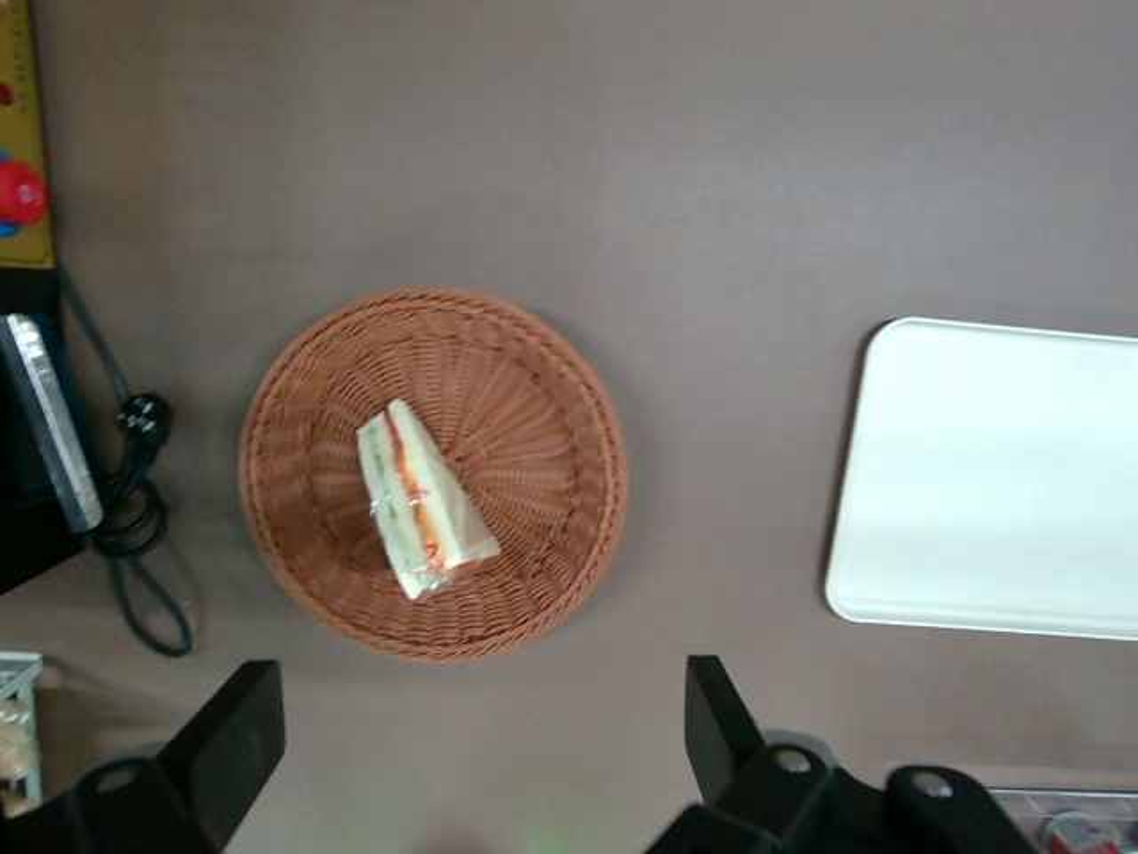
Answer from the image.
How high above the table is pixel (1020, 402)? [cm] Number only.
0.0
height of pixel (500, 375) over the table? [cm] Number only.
1.7
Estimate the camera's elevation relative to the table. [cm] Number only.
55.9
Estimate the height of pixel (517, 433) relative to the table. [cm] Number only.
1.9
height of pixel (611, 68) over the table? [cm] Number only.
0.0
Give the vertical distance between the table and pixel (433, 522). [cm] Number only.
10.6
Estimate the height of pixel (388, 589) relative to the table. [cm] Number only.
1.9
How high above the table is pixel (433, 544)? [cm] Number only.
11.7
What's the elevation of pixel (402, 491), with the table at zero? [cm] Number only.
8.4
